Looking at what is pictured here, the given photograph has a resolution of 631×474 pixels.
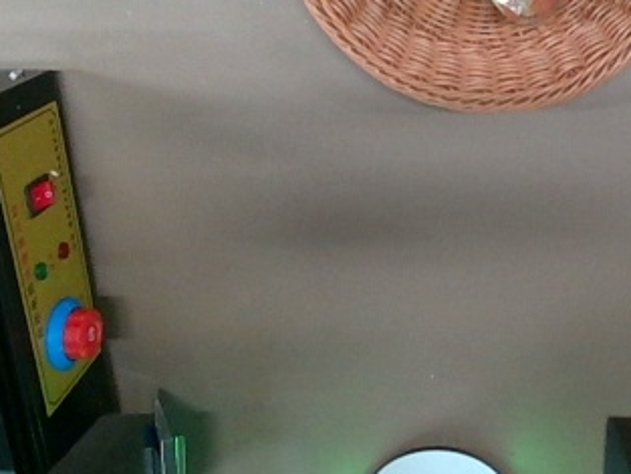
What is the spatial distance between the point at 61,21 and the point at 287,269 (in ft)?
0.879

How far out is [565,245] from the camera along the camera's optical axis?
63.2 centimetres

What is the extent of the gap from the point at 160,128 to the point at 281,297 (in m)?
0.177

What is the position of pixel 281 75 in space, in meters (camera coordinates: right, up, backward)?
(-0.026, 0.127, -0.620)

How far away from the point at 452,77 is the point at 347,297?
227 mm

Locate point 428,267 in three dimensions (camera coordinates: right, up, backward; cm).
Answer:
(9.7, -2.6, -66.5)

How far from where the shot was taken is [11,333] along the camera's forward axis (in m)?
0.611

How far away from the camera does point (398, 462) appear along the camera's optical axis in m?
0.729

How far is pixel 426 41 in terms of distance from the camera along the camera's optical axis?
0.568 m

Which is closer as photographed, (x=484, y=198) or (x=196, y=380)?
(x=484, y=198)

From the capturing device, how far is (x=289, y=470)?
30.78 inches

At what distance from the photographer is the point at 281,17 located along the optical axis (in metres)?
0.601

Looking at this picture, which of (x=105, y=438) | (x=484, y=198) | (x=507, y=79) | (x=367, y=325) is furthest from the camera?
(x=367, y=325)

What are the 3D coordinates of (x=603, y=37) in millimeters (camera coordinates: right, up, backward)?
(203, 141, -522)

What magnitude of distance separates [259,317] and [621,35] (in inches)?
15.43

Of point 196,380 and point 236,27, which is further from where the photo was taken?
point 196,380

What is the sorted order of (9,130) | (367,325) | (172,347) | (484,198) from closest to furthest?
(9,130) → (484,198) → (367,325) → (172,347)

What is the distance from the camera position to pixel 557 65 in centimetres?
53.8

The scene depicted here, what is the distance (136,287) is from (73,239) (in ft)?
0.242

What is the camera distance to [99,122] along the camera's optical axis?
66.5 centimetres

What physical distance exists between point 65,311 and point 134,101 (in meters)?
0.176

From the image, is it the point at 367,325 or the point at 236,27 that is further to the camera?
the point at 367,325

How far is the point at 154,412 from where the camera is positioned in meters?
0.778
